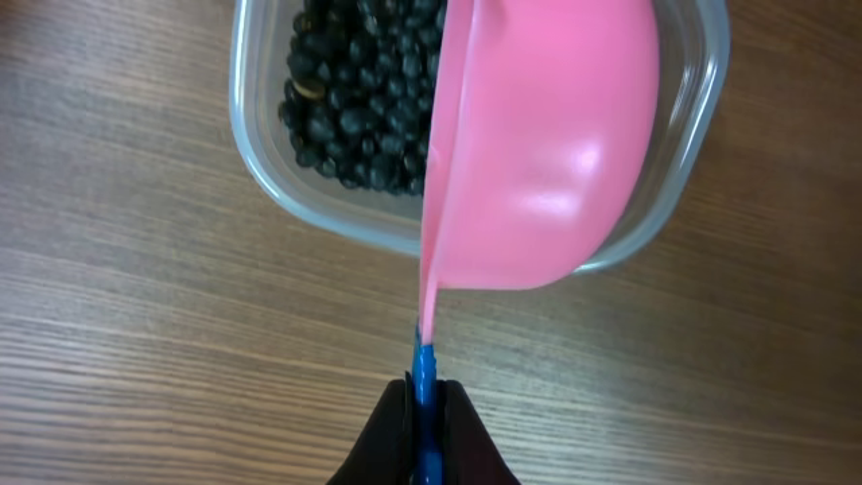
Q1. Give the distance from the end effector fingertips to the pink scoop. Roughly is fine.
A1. The pink scoop is 7 cm away.

